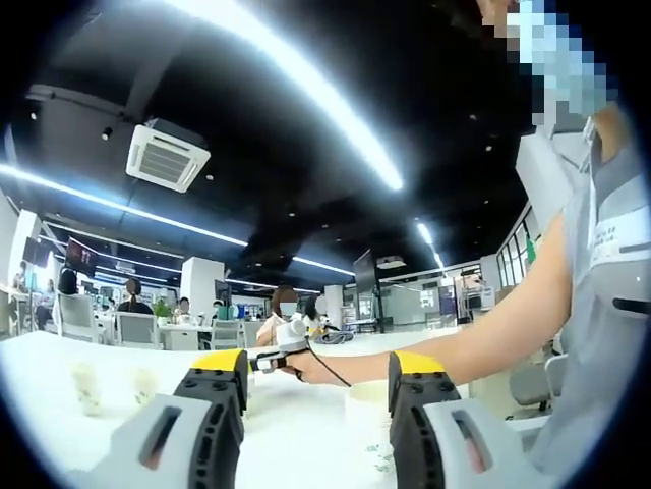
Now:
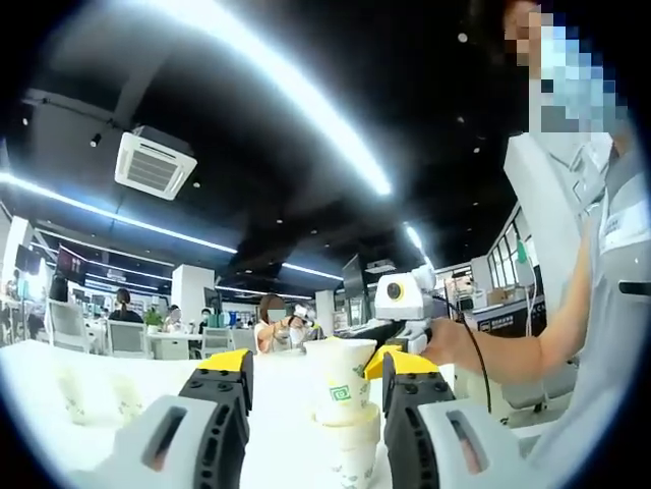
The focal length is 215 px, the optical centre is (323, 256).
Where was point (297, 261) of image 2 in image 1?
[308, 255]
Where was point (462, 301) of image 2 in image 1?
[470, 298]
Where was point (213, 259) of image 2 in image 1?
[223, 252]
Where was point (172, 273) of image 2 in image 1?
[182, 265]
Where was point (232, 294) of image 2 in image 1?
[241, 287]
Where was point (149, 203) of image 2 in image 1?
[160, 195]
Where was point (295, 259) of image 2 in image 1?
[306, 253]
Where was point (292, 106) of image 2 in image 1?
[306, 101]
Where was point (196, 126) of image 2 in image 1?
[210, 120]
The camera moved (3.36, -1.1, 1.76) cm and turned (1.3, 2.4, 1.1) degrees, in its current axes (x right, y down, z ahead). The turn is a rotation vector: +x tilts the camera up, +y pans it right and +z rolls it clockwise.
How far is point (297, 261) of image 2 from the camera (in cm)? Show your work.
Match in image 1: (308, 255)
Lens distortion: small
Without the rotation = (308, 255) rotated by (-1.3, -2.4, -1.1) degrees = (299, 260)
Parallax in x = 299 − 297 = 2 px, too small to triangulate
Estimated depth ≈ 543.7 cm
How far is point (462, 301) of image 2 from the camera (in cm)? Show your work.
Match in image 1: (470, 298)
Lens distortion: too large to triangulate
Estimated depth ≈ 509.4 cm
